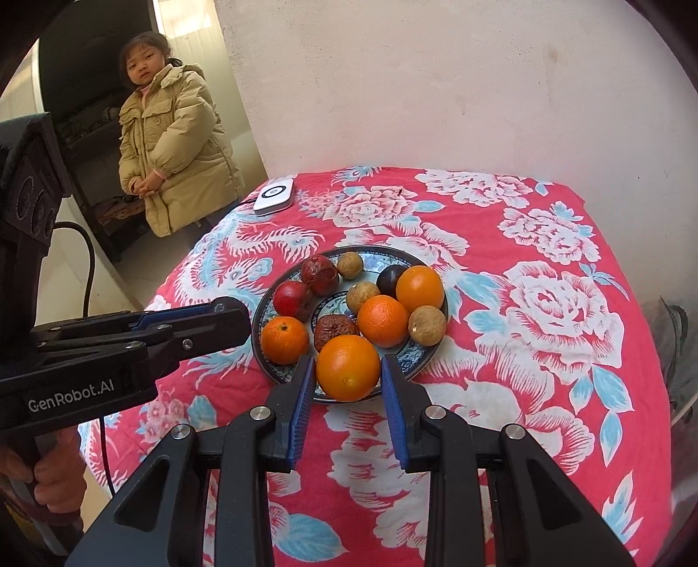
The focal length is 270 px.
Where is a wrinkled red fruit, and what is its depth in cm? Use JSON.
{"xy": [318, 272], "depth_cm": 20.7}
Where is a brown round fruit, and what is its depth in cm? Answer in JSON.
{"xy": [427, 322], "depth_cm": 15.0}
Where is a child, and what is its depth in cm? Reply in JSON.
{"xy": [175, 162], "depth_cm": 57.8}
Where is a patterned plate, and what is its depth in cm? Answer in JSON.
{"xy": [413, 355], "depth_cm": 16.7}
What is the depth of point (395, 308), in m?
0.162
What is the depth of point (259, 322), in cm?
20.6
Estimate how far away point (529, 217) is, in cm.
26.4
